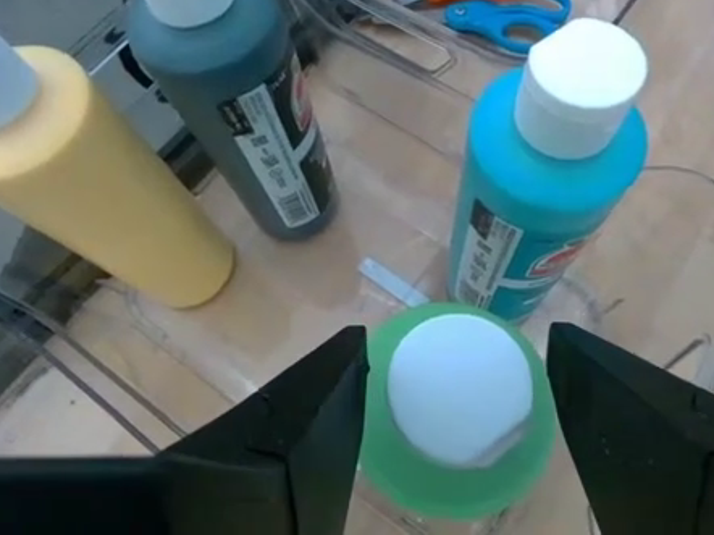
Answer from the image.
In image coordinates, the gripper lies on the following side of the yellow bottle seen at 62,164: right.
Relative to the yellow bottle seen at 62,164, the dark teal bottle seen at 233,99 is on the right in the image.
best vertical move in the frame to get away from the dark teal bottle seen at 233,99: down
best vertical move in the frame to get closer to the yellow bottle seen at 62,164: up
